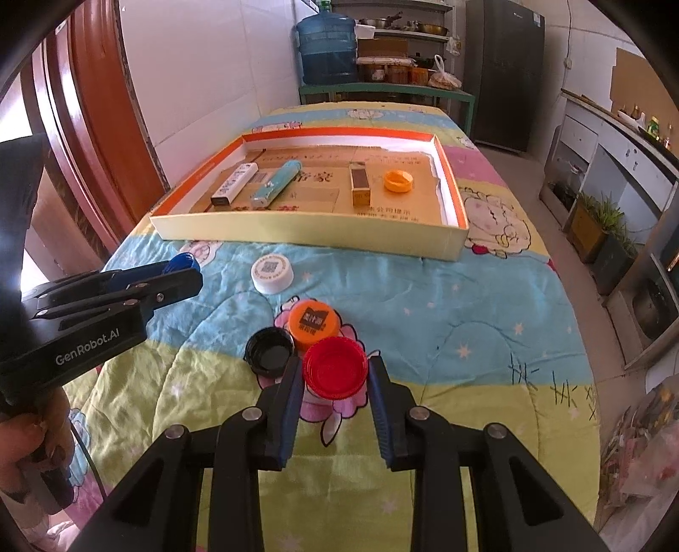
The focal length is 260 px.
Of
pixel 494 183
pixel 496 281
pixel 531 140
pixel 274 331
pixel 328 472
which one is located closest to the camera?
pixel 328 472

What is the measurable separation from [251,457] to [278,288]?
129 millimetres

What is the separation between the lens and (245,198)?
26.5 cm

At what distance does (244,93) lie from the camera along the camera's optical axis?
0.491 meters

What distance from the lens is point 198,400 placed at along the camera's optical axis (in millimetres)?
136

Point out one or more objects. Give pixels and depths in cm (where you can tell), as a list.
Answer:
- black cap (271, 350): 14.9 cm
- red cap (336, 369): 11.8 cm
- white cap (271, 271): 17.8 cm
- wooden door (110, 127)
- counter (615, 140)
- orange printed cap (313, 324): 15.1 cm

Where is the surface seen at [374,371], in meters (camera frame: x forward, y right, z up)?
(0.107, 0.016, -0.032)

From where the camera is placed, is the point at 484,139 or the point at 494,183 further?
the point at 484,139

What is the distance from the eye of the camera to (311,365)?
11.9cm

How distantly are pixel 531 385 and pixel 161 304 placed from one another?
0.755 feet

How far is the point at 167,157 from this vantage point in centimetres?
31.0

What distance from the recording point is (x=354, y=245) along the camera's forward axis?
20.0 centimetres

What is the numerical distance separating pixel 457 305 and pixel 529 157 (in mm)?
2575

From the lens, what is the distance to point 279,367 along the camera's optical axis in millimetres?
143

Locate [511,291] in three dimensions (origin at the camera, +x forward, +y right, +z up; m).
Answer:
(0.169, 0.135, 0.004)

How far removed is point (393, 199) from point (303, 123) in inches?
14.52

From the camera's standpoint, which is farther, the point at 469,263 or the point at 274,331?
the point at 469,263

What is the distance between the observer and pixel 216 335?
0.537 ft
